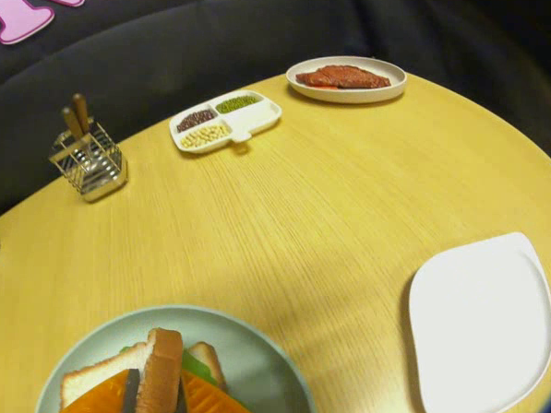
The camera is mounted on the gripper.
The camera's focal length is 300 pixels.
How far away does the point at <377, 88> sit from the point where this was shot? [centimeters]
about 37.2 centimetres
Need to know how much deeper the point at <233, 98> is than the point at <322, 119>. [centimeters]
about 7.9 centimetres
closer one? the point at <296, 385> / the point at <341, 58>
the point at <296, 385>
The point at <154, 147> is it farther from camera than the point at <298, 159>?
yep
